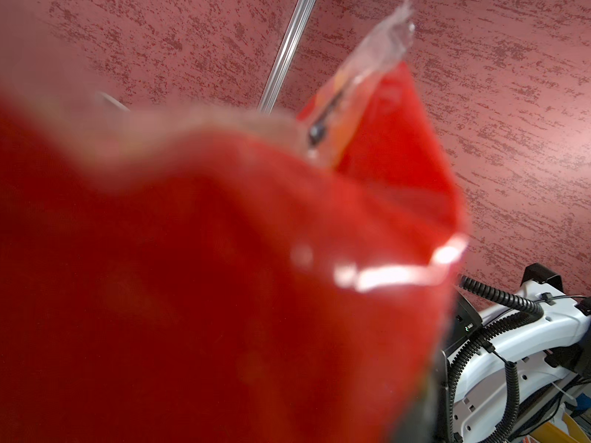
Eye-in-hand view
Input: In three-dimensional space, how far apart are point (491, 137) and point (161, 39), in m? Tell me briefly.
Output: Measured point to point, point (491, 137) and point (161, 39) are 0.758 m apart.
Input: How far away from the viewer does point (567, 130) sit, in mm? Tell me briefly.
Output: From the viewpoint of this photo, point (567, 130) is 554 mm away.
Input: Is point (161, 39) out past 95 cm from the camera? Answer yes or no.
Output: no
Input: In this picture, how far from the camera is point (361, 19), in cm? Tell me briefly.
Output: The camera is separated from point (361, 19) by 69.7 cm.
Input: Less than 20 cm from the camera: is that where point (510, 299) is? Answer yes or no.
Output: no
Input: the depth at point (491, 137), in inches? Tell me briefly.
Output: Measured from the camera, point (491, 137) is 24.0 in away.
